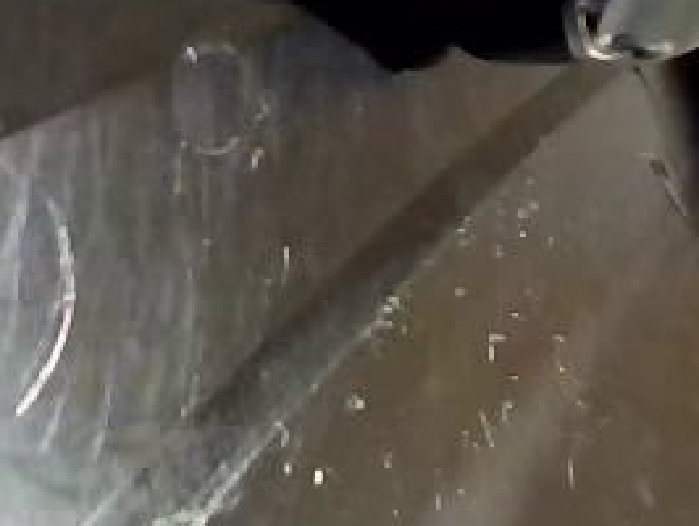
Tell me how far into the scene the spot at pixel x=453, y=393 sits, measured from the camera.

10.4 centimetres

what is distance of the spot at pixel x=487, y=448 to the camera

10.8 centimetres

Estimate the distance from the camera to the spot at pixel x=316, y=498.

8.5 centimetres

